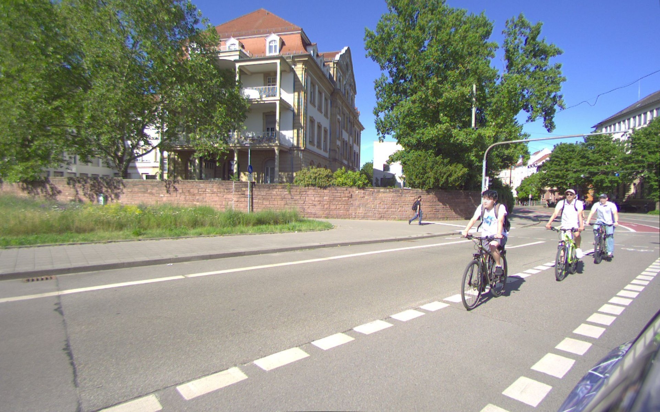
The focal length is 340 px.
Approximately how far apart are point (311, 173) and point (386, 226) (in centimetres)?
723

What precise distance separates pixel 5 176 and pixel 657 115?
269 ft

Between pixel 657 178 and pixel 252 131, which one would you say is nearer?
pixel 252 131

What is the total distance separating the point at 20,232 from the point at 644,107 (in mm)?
90999

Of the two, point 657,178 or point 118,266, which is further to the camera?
point 657,178

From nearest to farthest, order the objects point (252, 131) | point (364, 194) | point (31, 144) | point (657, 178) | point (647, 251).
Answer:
point (647, 251) → point (364, 194) → point (31, 144) → point (252, 131) → point (657, 178)

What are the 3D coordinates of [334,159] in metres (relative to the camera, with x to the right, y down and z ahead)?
(1.23, -5.55, 45.91)

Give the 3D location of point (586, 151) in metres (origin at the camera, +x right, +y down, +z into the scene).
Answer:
(51.81, -9.71, 67.61)

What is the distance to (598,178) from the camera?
65.8 m

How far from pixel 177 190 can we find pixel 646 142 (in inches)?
2535

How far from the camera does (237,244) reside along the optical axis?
1050 cm

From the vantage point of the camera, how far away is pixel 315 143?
1547 inches

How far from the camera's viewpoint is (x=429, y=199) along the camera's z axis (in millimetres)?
25652

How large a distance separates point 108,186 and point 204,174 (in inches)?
427

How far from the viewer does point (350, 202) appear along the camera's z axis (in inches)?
934

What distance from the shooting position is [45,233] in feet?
34.3

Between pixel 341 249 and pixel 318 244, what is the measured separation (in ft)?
2.70

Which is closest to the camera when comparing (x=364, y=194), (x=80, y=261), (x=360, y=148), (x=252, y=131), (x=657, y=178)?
(x=80, y=261)

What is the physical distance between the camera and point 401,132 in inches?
1077

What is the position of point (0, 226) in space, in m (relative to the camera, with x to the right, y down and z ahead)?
(-9.46, 0.67, 9.92)

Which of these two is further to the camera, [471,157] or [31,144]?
[31,144]

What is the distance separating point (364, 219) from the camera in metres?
22.9

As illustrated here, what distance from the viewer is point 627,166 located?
2158 inches
